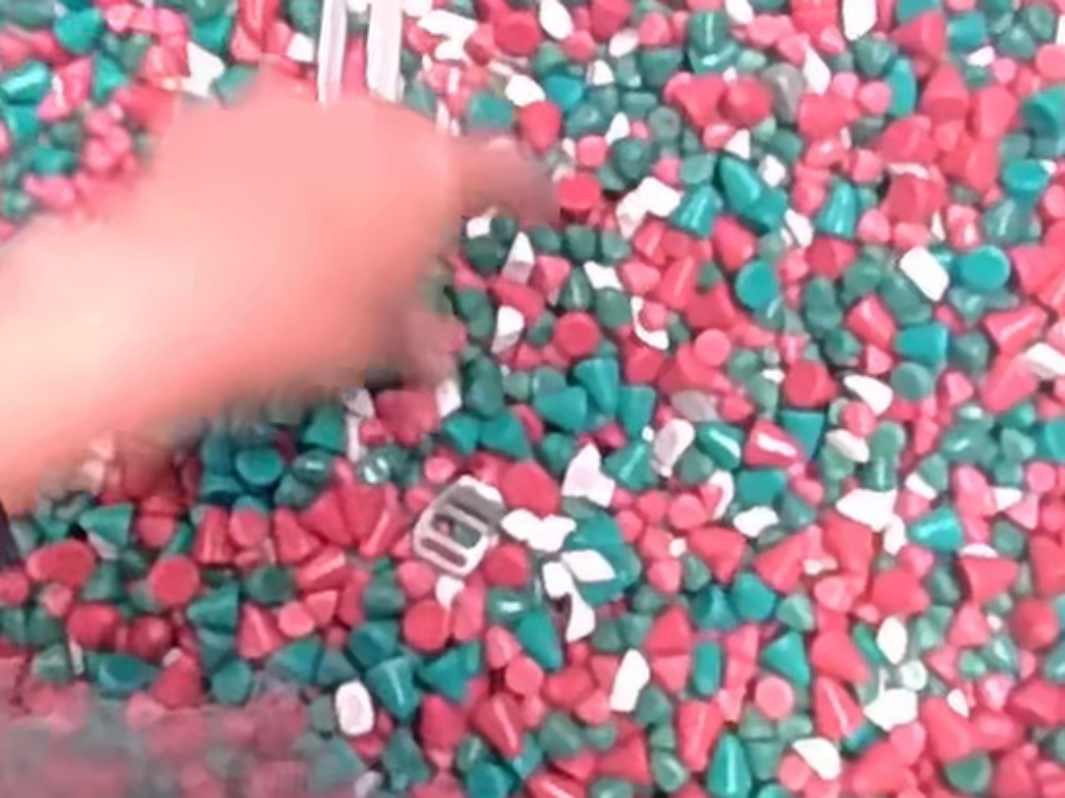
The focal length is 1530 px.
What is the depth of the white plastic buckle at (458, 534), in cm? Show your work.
Opposite edges: (488, 485), (430, 565)
Actual span ≈ 3.0 cm
Apparent span = √((488 - 430)² + (565 - 485)²) = 99 px
Distance from the camera = focal length · actual span / apparent span = 1530 · 3.0 / 99 = 46.4 cm
